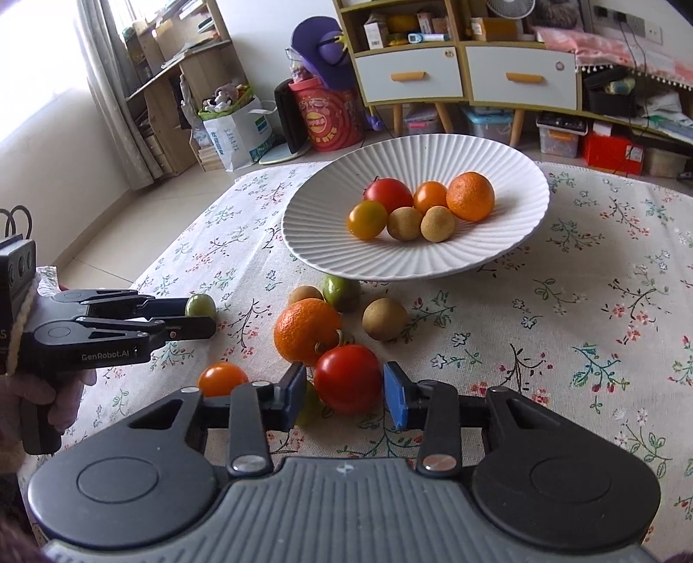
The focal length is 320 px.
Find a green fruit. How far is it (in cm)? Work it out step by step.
Position in the image: (342, 294)
Edge pixels: (322, 291), (359, 298)
Apparent span = √((359 − 322)² + (298 − 291)²) = 38 px
Physical span ≈ 2.4 cm
Depth = focal length × physical span / apparent span = 320 × 2.4 / 38 = 20.2 cm
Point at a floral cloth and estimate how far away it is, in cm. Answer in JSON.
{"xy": [578, 319], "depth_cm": 15.7}
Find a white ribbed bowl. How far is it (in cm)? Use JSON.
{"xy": [314, 223], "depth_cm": 24.5}
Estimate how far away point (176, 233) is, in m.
1.20
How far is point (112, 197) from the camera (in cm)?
171.9
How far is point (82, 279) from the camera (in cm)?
124.8
